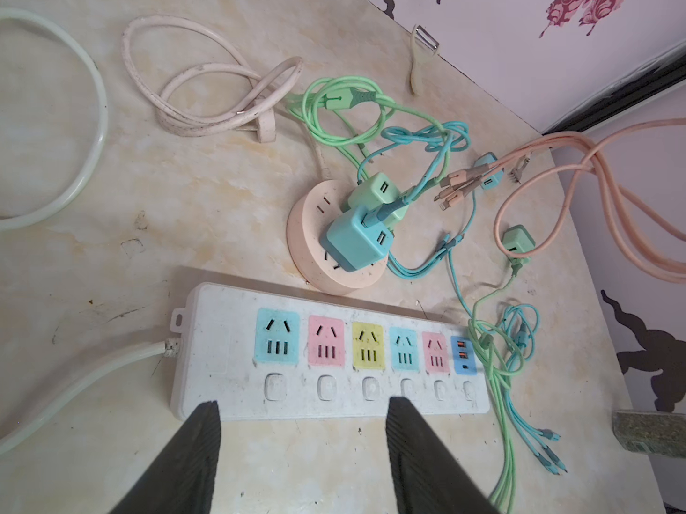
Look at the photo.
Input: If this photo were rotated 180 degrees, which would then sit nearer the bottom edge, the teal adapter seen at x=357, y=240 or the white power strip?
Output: The teal adapter.
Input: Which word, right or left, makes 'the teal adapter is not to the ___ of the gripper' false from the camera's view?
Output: Right.
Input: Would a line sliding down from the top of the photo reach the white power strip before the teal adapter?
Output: No.
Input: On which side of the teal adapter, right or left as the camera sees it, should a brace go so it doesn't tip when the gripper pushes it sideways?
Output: Right.
